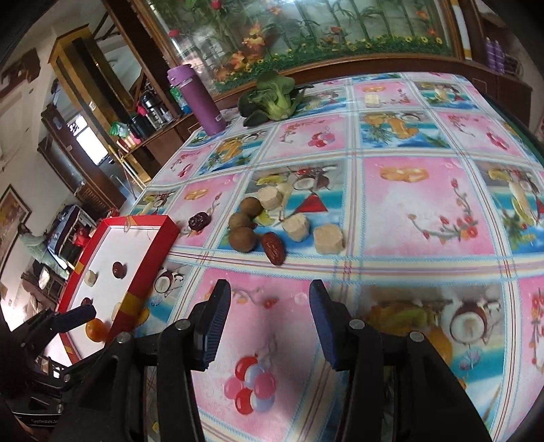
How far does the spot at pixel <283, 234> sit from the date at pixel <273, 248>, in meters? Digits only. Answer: 0.026
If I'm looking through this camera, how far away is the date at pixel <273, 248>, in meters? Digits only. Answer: 0.169
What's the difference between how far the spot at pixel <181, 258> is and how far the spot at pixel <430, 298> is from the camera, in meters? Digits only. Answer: 0.126
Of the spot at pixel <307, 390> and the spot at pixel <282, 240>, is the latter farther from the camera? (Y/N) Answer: Y
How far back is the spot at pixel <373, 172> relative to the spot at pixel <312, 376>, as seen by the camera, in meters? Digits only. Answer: 0.088
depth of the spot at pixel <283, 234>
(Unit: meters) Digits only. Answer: 0.192
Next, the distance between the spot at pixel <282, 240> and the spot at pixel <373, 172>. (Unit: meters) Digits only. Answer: 0.119
